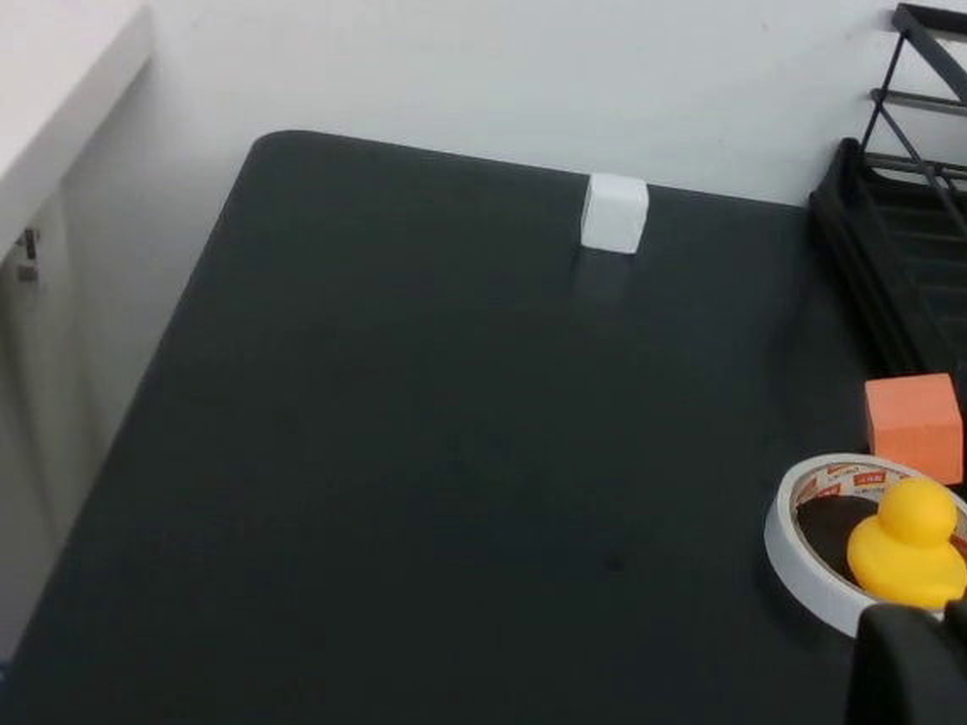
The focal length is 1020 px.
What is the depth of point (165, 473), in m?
0.42
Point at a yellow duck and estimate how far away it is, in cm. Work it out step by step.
Position in the image: (915, 539)
Opposite edges: (847, 558), (948, 539)
Size in the image = sqrt((948 - 847)^2 + (558 - 539)^2) = 103 px
Physical size ≈ 4.2 cm
Distance from the camera = focal length * physical size / size in the image = 1020 * 4.2 / 103 = 41.6 cm
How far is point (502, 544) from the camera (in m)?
0.42
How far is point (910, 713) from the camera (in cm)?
8.8
